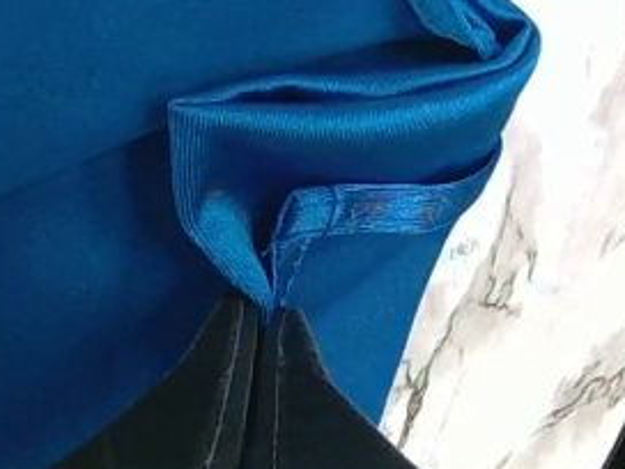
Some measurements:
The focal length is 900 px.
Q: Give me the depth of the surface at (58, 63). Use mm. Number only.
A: 129
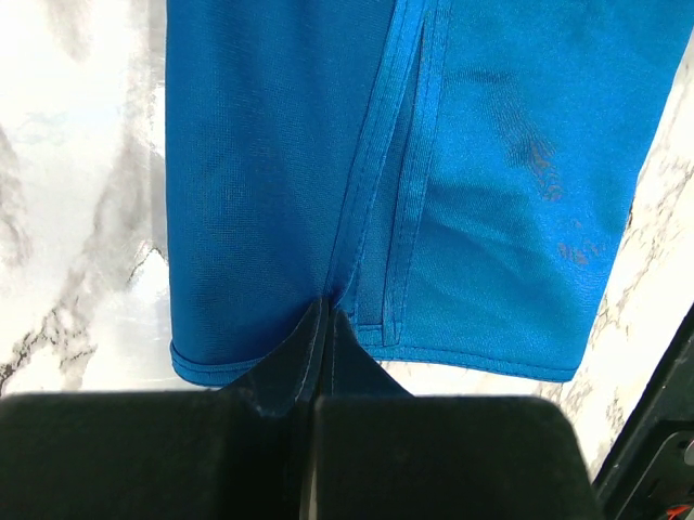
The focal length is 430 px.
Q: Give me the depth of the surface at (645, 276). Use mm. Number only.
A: 197
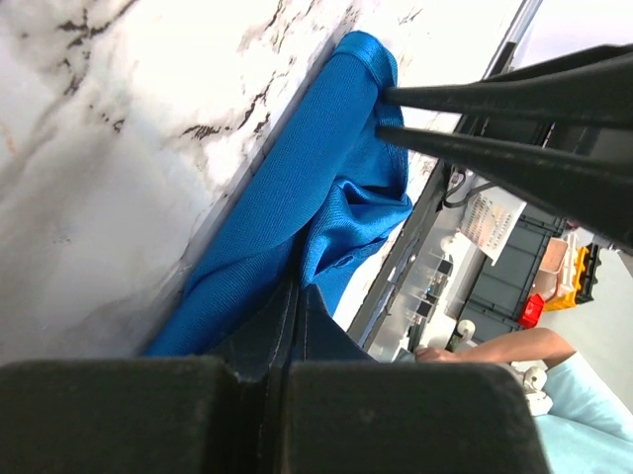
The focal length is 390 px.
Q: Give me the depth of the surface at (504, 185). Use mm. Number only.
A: 104
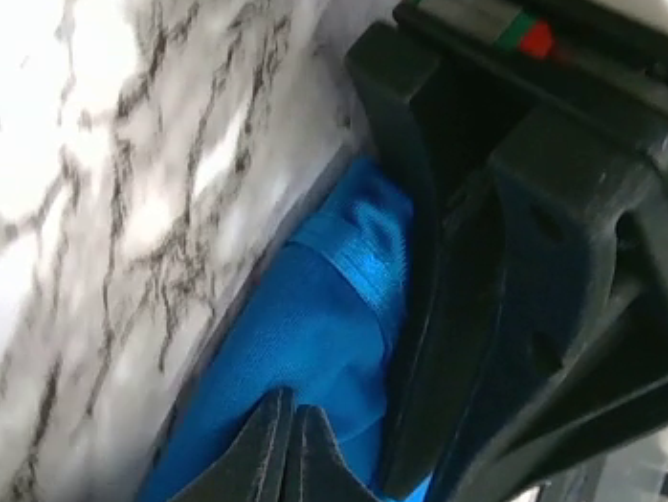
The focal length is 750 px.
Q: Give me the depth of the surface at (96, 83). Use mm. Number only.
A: 106
